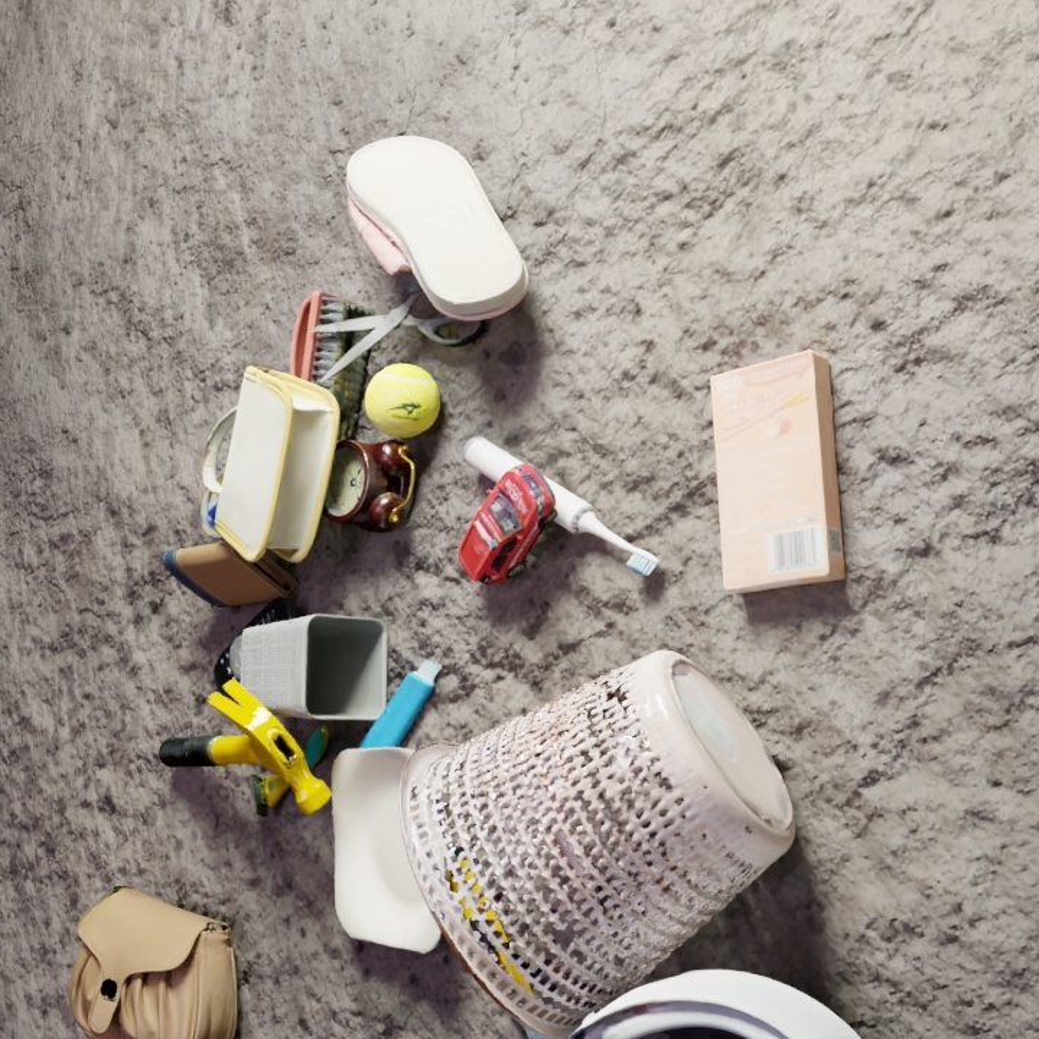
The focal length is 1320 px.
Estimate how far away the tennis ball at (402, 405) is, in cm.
116.1
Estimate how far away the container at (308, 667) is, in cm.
118.9
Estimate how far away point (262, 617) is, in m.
1.280
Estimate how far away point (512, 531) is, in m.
1.030
